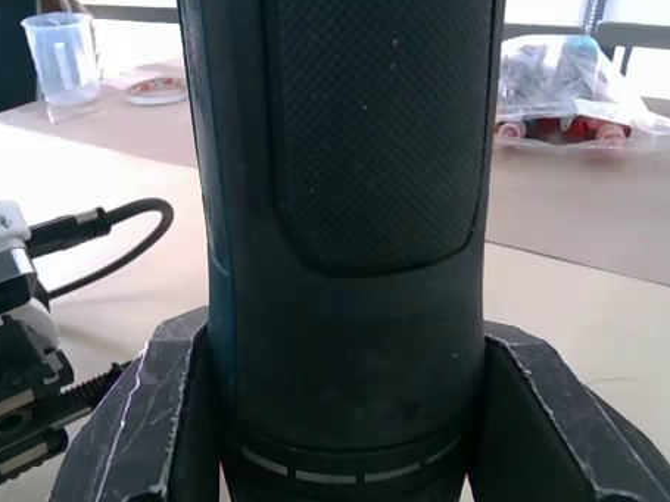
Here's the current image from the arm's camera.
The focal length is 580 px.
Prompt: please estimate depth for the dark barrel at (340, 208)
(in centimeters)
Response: 6.3 cm

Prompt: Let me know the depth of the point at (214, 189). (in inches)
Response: 2.6 in

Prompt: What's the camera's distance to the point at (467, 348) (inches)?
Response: 3.0 in

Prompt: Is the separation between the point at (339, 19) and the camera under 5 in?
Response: Yes

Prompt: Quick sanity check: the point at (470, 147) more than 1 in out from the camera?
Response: Yes

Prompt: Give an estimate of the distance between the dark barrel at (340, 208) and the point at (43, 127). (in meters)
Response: 0.689 m

